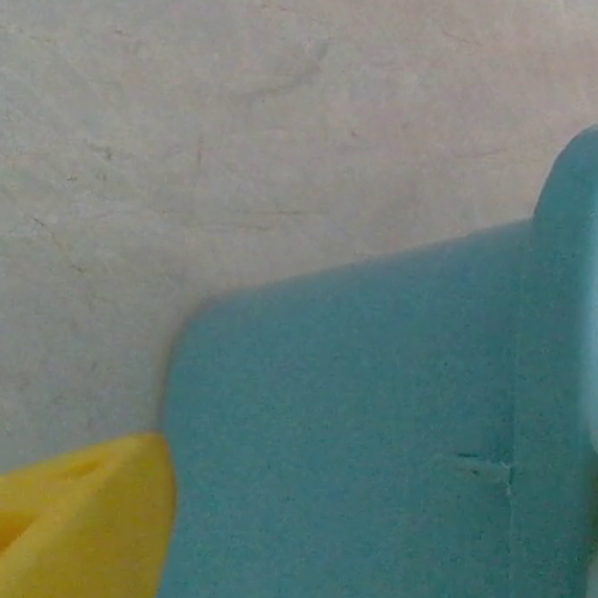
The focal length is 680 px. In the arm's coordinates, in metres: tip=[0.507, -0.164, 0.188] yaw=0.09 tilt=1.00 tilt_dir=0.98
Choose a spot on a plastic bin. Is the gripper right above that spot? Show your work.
Plastic bin: pixel (396, 432)
Spot straight below the gripper: (27, 425)
Gap right in the picture ≈ 0.029 m
Gap up in the picture ≈ 0.002 m
Picture right, in the arm's axes = (cos(yaw), sin(yaw)) = (cos(0.09), sin(0.09)) = (0.996, 0.090)
Picture up, in the arm's axes = (-sin(yaw), cos(yaw)) = (-0.090, 0.996)
Move = gap right × picture right + gap up × picture up = 0.029 × (0.996, 0.090) + 0.002 × (-0.090, 0.996) = (0.029, 0.005) m
Goal = tip + move = (0.507, -0.164) + (0.029, 0.005) = (0.536, -0.159) m
Distance to move = √(0.029² + 0.005²) = 0.029 m
Lined up (within 0.02 m)? 0.029 ≥ 0.02, so no
